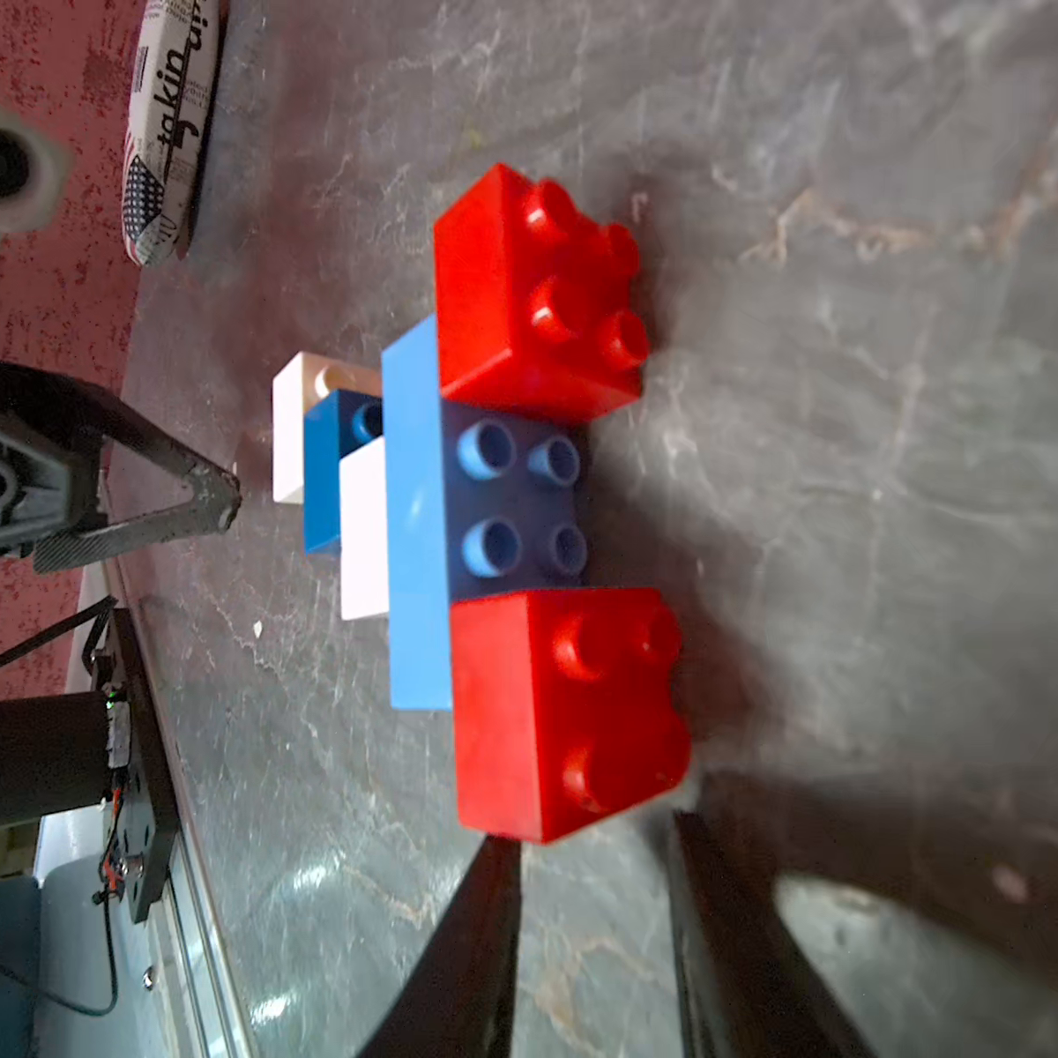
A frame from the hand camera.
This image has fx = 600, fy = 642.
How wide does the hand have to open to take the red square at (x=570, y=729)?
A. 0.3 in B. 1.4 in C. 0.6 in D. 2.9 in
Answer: B
